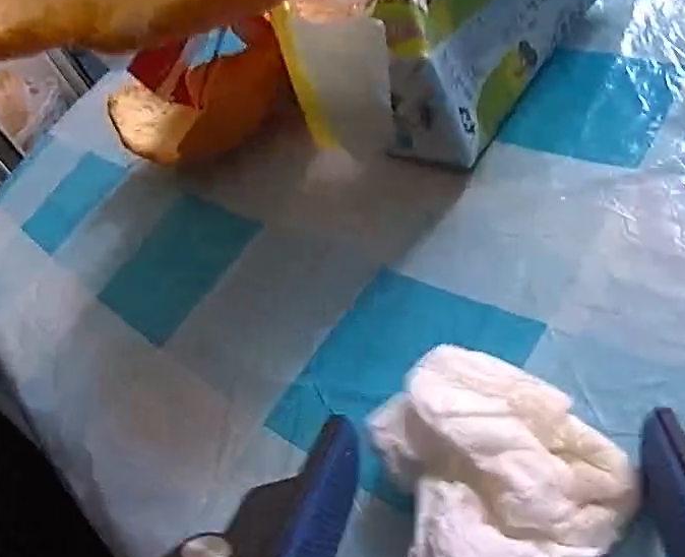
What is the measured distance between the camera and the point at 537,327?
0.141m

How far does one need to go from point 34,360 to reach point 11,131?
0.912 meters

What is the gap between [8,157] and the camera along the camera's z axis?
0.605 m

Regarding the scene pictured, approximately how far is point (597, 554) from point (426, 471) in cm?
3.7

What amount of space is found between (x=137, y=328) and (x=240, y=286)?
4.2 cm

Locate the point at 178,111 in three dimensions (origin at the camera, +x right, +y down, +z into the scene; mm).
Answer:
(-70, -67, 249)

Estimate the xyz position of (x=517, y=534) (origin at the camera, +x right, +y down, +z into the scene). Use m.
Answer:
(0.029, 0.046, 0.102)

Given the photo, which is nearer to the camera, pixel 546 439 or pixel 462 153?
pixel 546 439

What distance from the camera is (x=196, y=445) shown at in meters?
0.162

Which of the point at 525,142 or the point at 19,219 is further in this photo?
the point at 19,219

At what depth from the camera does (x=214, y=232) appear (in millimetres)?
218

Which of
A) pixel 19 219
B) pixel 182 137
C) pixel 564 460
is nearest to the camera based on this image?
pixel 564 460

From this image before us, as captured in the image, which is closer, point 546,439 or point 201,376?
point 546,439

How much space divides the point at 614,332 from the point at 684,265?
2.5cm

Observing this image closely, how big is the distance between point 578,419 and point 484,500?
0.030 metres

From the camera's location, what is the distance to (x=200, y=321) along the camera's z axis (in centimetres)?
19.3

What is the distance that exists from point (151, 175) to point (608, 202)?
7.50 inches

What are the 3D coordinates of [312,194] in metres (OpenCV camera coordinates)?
(-0.010, -0.027, 0.207)

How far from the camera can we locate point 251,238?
207mm

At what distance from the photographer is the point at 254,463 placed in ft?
0.496

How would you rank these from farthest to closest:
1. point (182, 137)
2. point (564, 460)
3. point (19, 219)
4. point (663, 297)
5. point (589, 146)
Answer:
point (19, 219), point (182, 137), point (589, 146), point (663, 297), point (564, 460)

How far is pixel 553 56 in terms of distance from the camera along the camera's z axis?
0.203 metres

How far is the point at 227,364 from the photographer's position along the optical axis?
0.579 ft
